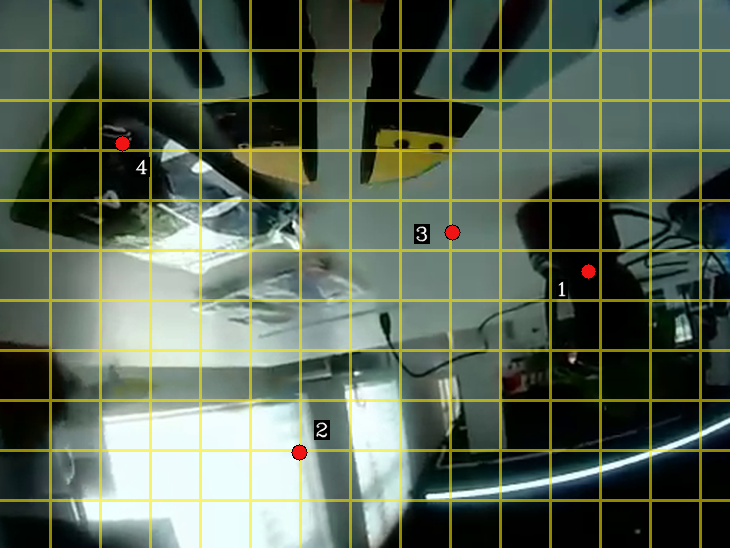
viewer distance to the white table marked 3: 33 cm.
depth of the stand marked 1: 22 cm.
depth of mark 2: 200 cm.
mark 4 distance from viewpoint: 10 cm.
